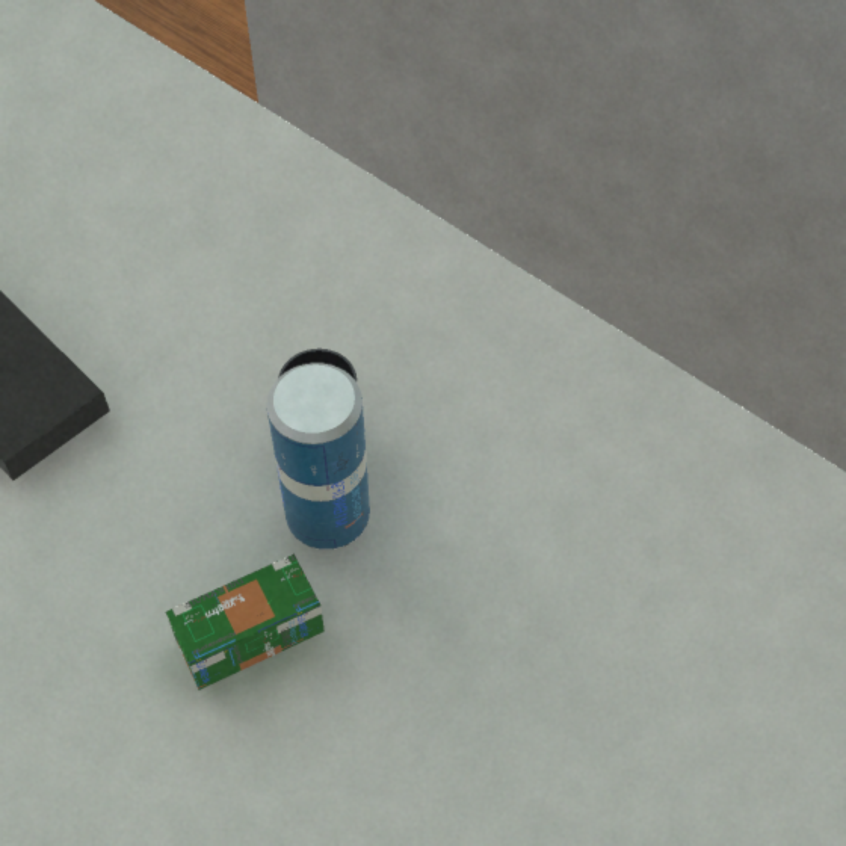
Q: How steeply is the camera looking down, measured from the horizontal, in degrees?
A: 57
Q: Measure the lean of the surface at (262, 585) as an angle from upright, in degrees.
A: 90
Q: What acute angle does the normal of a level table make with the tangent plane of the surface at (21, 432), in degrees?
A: 90
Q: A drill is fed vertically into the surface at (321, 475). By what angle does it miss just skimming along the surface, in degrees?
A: 0
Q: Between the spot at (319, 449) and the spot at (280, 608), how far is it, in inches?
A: 4.1
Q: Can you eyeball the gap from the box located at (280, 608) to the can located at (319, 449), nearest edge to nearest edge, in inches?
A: 0.9
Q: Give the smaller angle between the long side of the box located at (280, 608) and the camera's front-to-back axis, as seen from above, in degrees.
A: 63
